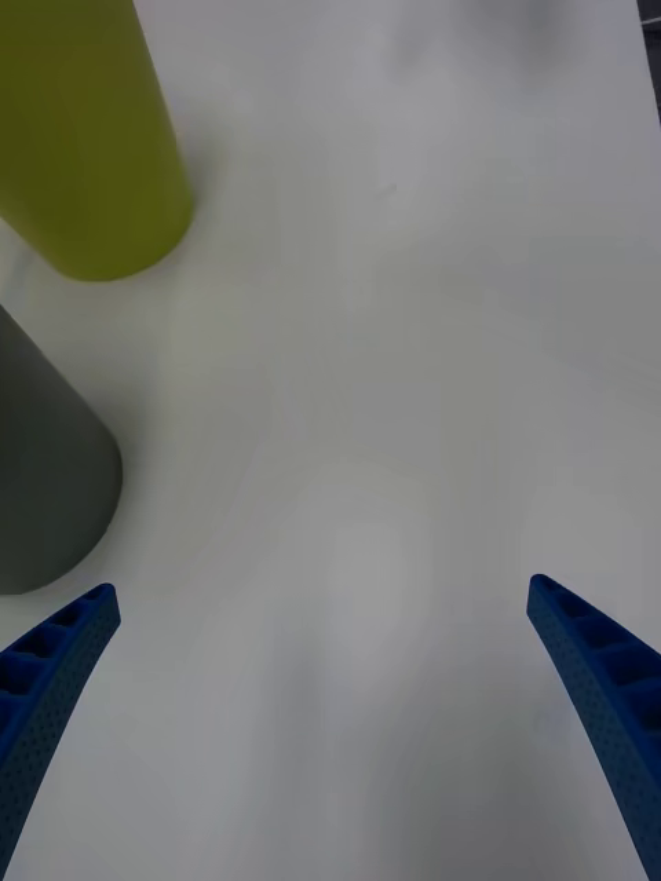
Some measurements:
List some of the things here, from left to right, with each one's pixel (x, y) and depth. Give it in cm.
dark gray cup: [61, 468]; 33.1 cm
yellow-green cup: [92, 175]; 39.5 cm

